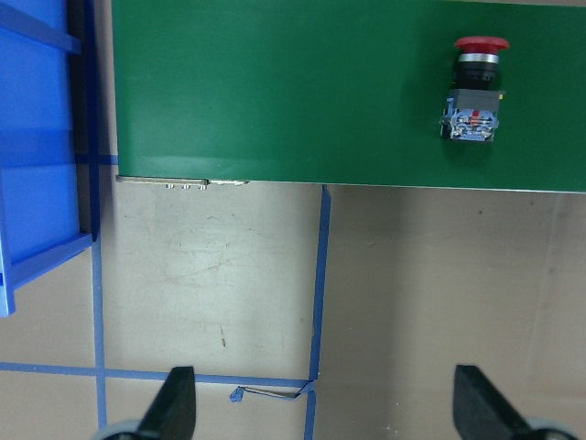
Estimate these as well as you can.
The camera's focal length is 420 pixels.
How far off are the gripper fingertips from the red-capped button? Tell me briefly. Roughly 289 millimetres.
